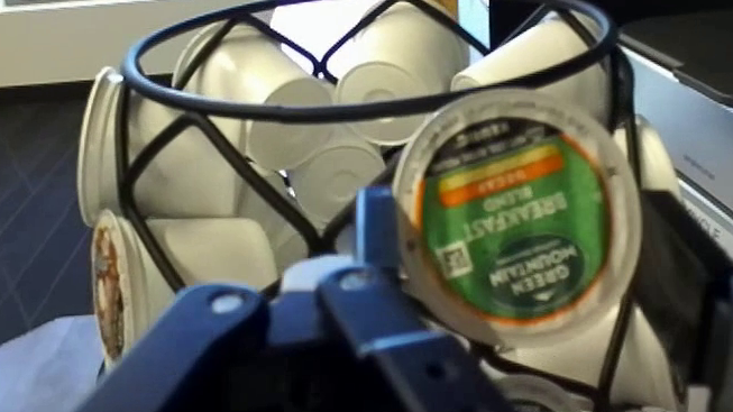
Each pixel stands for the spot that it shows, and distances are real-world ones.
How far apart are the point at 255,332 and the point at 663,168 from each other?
0.551ft

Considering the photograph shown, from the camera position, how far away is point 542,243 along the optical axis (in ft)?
0.52

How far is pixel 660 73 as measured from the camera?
377mm

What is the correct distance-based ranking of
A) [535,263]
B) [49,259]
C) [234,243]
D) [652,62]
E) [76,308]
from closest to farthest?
[535,263] → [234,243] → [652,62] → [76,308] → [49,259]

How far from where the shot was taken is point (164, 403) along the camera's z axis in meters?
0.10

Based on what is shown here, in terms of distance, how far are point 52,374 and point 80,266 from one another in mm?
571

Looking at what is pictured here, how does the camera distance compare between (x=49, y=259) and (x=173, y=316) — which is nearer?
(x=173, y=316)

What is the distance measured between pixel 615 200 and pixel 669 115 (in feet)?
0.77

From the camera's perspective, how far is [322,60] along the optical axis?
30.1 centimetres

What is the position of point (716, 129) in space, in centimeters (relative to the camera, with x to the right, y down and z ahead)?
(14.3, -3.2, 33.7)

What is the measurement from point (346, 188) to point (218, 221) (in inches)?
2.96

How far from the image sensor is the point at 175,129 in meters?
0.23

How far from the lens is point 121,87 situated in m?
0.24

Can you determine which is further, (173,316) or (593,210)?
(593,210)

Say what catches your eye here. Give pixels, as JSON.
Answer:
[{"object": "wire pod rack", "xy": [311, 113]}]

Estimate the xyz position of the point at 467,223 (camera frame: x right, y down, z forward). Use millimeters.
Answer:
(19, 3, 159)

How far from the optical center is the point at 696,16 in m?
0.44

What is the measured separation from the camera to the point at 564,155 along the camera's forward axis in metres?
0.16
